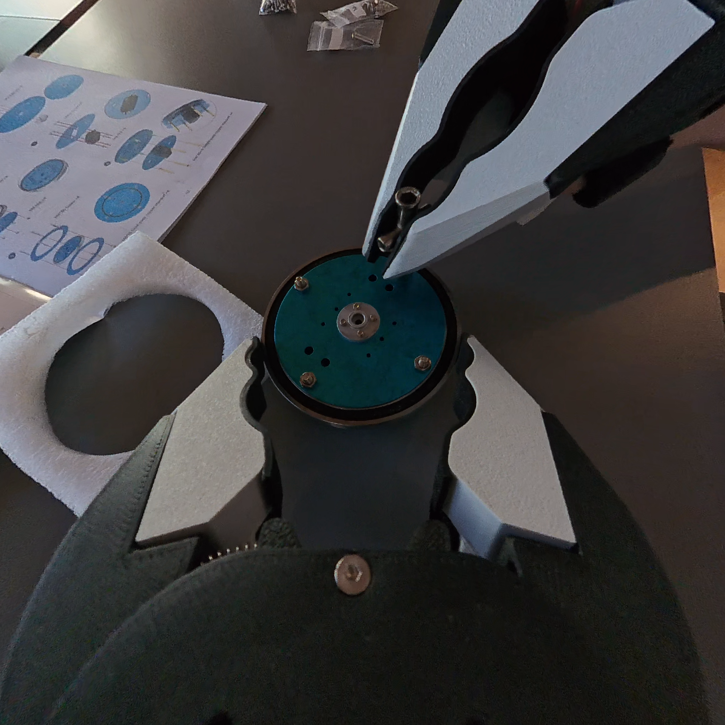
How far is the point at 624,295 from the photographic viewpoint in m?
0.167

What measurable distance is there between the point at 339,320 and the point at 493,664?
0.396 feet

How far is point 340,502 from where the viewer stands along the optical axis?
5.48 inches

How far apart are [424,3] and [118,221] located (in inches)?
13.34

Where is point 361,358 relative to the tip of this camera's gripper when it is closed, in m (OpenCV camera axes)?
(0.000, 0.013, -0.016)

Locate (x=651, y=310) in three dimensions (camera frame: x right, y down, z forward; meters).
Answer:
(0.155, -0.028, 0.162)

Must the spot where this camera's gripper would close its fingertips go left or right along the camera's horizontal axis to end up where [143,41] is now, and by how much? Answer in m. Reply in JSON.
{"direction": "left", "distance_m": 0.216}

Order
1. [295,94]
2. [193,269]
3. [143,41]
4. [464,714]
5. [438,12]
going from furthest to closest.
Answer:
[143,41] > [295,94] > [193,269] > [438,12] > [464,714]

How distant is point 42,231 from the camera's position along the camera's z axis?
0.213 m

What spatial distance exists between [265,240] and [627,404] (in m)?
0.222

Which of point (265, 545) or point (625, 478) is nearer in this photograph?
point (265, 545)

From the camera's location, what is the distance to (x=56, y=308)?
0.160 meters

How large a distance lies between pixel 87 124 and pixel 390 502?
0.379 m

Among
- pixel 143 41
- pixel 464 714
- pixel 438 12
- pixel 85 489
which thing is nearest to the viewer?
pixel 464 714

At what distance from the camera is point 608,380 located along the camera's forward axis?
151mm

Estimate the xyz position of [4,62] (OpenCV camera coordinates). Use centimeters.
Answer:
(-36.0, -30.1, 30.6)

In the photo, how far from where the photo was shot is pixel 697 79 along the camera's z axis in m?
0.071

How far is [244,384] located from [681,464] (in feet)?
0.616

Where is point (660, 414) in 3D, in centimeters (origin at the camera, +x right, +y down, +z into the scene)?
(14.0, 2.5, 14.3)

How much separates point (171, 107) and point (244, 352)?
28.0 centimetres

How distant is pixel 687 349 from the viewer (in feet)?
0.503

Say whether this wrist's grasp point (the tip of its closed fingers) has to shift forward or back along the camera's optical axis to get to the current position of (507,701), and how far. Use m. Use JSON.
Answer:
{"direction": "back", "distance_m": 0.114}

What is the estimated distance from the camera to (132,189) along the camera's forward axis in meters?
0.224

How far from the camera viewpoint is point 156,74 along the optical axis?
0.278 metres

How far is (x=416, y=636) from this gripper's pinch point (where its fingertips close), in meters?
0.122

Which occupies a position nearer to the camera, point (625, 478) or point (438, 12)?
point (438, 12)
